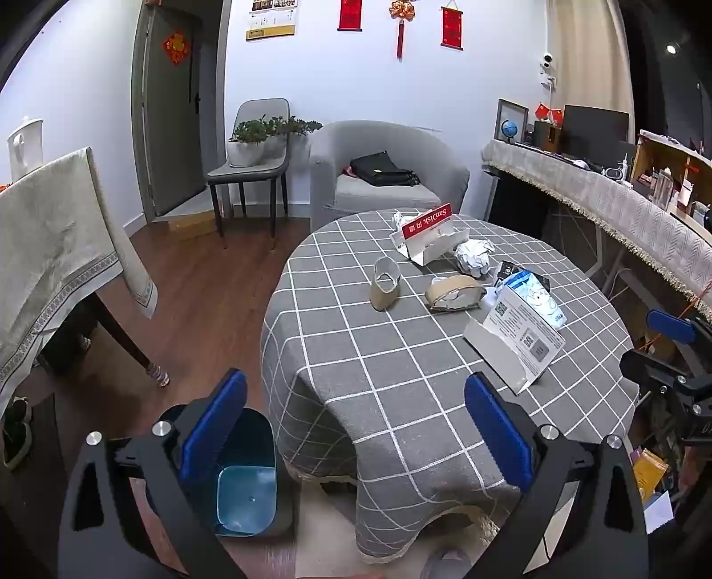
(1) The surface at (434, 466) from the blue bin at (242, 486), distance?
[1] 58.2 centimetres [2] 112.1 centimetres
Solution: 1
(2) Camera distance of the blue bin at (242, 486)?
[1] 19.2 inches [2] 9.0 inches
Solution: 1
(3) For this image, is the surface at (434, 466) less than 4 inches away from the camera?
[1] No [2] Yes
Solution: 1
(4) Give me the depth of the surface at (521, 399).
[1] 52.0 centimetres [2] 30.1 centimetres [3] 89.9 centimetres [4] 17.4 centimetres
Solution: 4
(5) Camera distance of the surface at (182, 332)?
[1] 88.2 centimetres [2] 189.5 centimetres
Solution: 1
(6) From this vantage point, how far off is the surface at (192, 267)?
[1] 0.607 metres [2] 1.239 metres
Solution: 2
